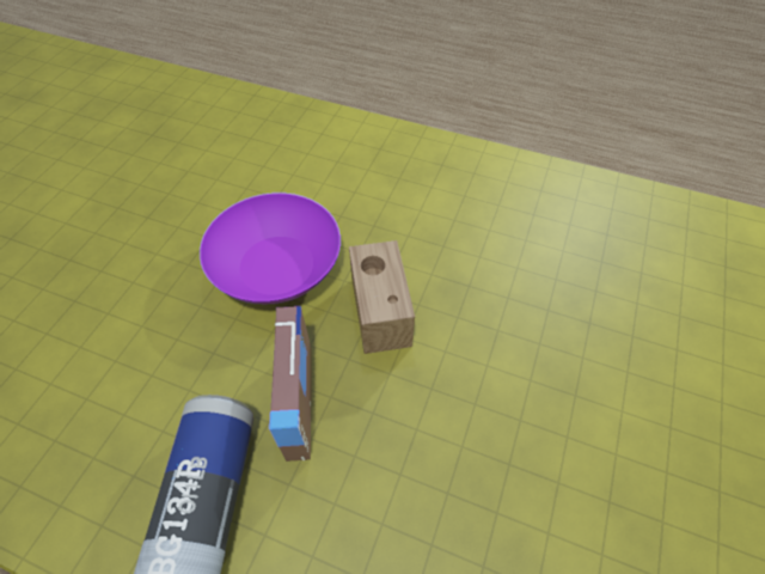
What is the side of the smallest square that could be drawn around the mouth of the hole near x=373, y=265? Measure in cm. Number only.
2.2
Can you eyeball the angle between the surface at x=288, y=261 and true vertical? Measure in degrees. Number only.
90
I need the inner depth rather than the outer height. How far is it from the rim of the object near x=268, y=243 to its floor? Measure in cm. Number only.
3.3
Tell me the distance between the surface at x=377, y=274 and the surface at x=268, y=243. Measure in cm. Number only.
12.8
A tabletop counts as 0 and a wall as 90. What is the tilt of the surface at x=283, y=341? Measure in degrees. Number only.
0
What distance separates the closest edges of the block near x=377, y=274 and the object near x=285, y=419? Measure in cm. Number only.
4.6
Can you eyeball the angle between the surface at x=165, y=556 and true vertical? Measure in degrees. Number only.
87
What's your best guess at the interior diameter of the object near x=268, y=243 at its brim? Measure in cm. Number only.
12.7
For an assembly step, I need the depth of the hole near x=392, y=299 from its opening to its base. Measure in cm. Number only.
0.7
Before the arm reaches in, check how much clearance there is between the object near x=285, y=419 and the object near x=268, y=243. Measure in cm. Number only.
3.1
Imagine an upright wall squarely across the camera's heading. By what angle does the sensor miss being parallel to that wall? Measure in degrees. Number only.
55
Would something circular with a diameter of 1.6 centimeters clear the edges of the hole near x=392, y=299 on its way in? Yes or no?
no
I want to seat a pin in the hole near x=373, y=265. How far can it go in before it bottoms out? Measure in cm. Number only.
1.9
